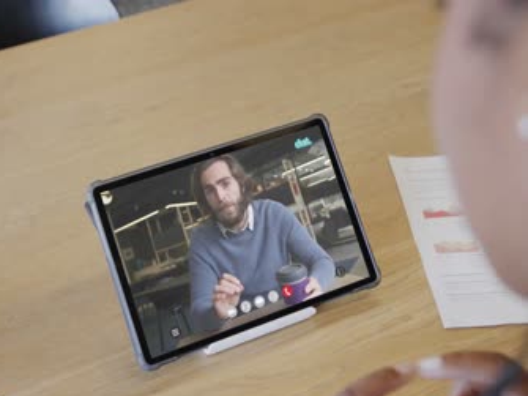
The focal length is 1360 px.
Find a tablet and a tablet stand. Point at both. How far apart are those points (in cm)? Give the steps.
Tablet: pixel (229, 239), depth ~ 126.8 cm
Tablet stand: pixel (259, 332), depth ~ 126.4 cm
Offset in the image plane ~ 9.1 cm
Depth offset = 126.8 - 126.4 = 0.4 cm
Distance = sqrt(offset in the image plane**2 + depth offset**2) = sqrt(9.1**2 + 0.4**2) = 9.1 cm
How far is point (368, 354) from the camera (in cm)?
125.0
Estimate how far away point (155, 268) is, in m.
1.250
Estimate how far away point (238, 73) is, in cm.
163.5
